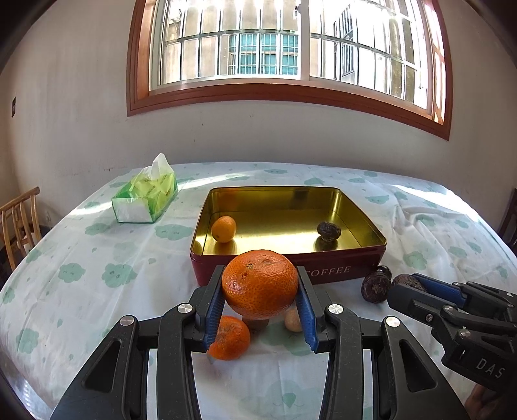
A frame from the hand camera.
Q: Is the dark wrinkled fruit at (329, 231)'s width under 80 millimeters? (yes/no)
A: Yes
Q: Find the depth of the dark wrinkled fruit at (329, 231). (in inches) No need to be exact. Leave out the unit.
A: 11
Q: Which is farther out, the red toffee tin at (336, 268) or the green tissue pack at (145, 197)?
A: green tissue pack
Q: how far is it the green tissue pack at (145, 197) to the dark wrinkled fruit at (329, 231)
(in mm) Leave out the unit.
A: 306
